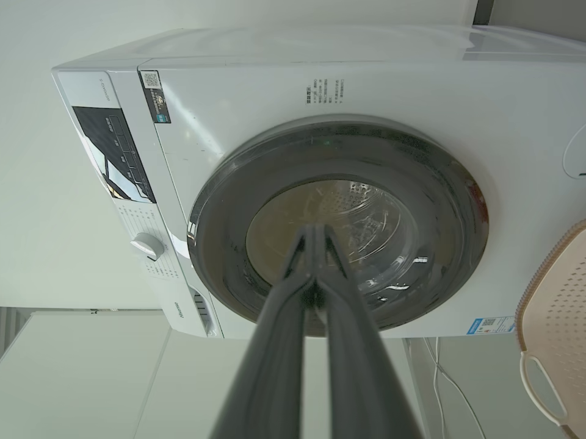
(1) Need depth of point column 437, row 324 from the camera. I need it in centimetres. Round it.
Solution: About 68 cm.
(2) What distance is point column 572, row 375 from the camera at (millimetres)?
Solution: 454 mm, roughly.
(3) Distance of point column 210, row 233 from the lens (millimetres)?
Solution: 483 mm, roughly.
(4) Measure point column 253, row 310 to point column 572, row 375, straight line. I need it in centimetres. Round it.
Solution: Roughly 57 cm in a straight line.
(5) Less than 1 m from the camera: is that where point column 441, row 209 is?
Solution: yes
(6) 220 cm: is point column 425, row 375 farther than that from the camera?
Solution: no
